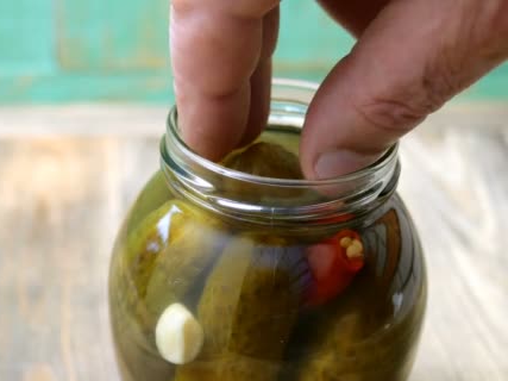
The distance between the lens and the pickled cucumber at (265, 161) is 46.7 centimeters.
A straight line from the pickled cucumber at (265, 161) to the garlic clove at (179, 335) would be 6.9 centimeters long.
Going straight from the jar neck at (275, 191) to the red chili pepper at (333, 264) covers 3.0 centimeters.
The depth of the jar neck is 44.1 centimeters.
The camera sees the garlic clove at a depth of 44.4 centimeters.
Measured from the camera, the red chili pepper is 44.0 centimeters away.
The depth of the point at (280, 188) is 44.0 centimeters.
